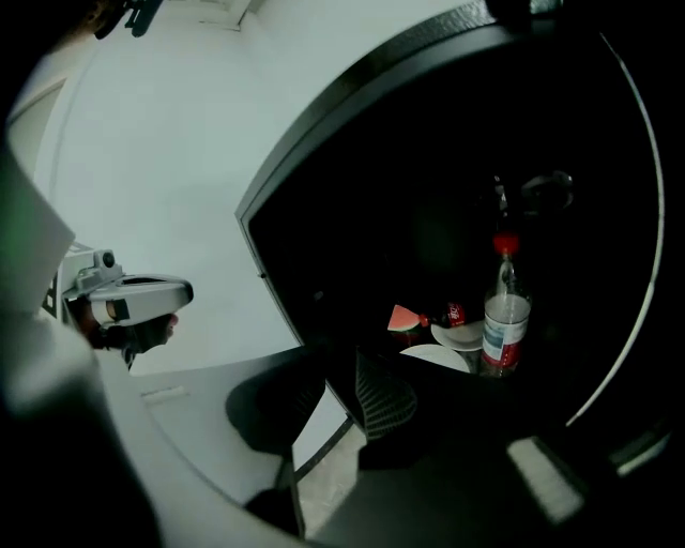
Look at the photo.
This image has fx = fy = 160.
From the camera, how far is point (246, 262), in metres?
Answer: 0.472m
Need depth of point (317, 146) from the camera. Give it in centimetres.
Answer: 9.4cm
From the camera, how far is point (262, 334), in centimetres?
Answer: 48.6cm
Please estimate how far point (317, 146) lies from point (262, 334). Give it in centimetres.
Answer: 55.1cm
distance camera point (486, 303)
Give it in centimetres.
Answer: 17.6cm
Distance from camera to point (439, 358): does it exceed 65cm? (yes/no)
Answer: no
